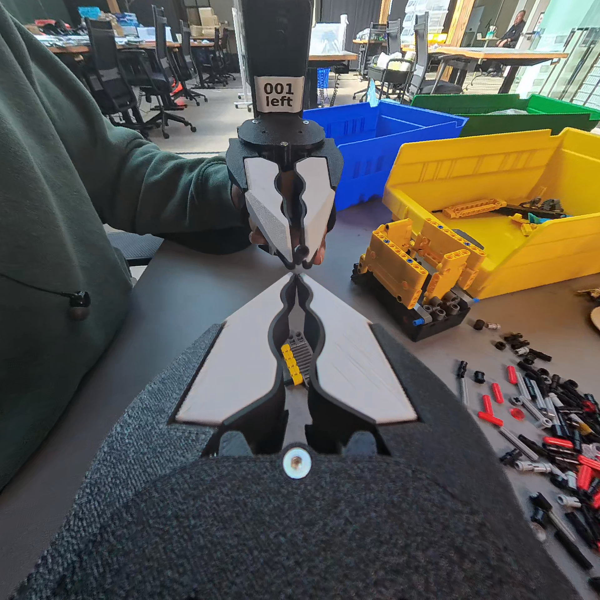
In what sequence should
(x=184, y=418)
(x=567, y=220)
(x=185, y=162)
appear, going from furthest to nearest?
(x=185, y=162)
(x=567, y=220)
(x=184, y=418)

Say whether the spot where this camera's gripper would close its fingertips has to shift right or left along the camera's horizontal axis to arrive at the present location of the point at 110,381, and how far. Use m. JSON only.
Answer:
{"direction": "left", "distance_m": 0.162}

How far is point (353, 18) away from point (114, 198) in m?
7.11

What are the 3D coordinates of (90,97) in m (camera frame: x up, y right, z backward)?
(0.223, -0.231, -0.277)

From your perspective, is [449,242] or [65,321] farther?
[449,242]

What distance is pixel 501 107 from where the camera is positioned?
1.986ft

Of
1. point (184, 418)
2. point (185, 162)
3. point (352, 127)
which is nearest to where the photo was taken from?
point (184, 418)

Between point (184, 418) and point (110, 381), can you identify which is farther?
point (110, 381)

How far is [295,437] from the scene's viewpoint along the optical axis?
18.5cm

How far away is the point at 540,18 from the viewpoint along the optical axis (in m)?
3.83

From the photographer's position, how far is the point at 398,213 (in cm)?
34.7

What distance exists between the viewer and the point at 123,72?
105.27 inches

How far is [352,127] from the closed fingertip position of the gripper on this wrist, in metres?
0.54

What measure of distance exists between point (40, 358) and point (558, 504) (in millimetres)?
358

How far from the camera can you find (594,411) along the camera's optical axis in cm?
19.0

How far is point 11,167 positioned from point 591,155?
649 millimetres

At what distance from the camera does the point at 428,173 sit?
1.198 ft

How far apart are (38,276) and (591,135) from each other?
65.8cm

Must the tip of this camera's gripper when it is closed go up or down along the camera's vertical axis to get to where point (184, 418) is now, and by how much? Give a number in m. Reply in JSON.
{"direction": "down", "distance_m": 0.045}

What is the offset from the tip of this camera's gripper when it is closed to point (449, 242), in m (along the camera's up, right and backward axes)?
(0.039, 0.141, -0.085)

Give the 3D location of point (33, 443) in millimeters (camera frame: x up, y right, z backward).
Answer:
(-99, -184, -174)

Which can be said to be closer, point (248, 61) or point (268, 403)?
point (268, 403)

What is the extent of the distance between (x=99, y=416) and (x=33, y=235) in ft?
0.46

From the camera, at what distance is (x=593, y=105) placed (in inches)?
135.14

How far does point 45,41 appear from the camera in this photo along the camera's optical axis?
2.10 m

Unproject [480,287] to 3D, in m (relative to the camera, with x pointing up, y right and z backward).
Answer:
(0.012, 0.177, -0.247)

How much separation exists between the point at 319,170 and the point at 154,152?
252mm
